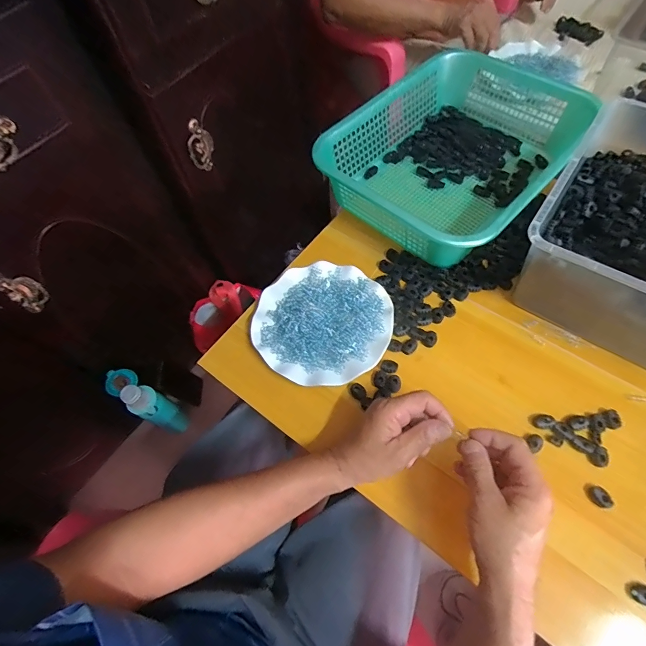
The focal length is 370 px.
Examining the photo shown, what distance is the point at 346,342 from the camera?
482mm

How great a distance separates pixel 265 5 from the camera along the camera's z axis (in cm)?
57.7

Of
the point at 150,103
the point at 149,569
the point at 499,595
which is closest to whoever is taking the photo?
the point at 499,595

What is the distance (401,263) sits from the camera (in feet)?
1.830

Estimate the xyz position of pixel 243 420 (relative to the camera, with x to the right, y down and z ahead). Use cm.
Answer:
(-11.7, 14.3, 54.7)

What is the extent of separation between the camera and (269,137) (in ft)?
2.548

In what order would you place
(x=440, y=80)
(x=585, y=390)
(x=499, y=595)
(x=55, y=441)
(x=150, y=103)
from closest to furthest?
(x=499, y=595) < (x=585, y=390) < (x=150, y=103) < (x=440, y=80) < (x=55, y=441)

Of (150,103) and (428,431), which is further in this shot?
(150,103)

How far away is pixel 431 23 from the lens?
759mm

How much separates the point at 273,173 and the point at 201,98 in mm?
275

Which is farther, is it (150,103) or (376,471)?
(150,103)

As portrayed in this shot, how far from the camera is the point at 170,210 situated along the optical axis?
2.278 ft

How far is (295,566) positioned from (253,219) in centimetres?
69.8

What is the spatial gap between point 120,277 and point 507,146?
2.430ft

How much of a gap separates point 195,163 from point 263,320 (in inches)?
12.61

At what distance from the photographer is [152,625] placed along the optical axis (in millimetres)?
311

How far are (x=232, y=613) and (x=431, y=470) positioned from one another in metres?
0.273

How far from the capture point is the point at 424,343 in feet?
1.627

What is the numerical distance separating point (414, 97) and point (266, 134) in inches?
11.74

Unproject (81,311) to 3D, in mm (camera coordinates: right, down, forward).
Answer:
(-441, -22, 681)

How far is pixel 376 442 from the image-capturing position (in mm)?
372

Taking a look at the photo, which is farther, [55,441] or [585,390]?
[55,441]

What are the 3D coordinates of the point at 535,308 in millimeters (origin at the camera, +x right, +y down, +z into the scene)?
(279, -20, 489)
